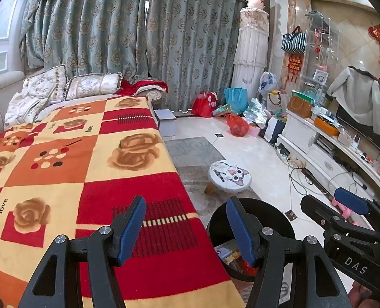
The surface at (104, 186) is at a depth of 0.33 m.
The z-distance from the camera to the sofa blanket at (96, 160) is 0.40 m.
The surface at (227, 258) appears at a camera distance of 0.34 m.
The surface at (292, 79) is at a depth of 1.62 m.
In camera coordinates, the surface at (182, 130) has a depth of 1.77 m.
From the viewpoint of this photo, the bin at (269, 214) is 0.35 m away.
As the crow flies, the surface at (292, 79) to the sofa blanket at (96, 160) is 2.23 m.
The distance between the lens and the surface at (251, 141) is 1.75 m.
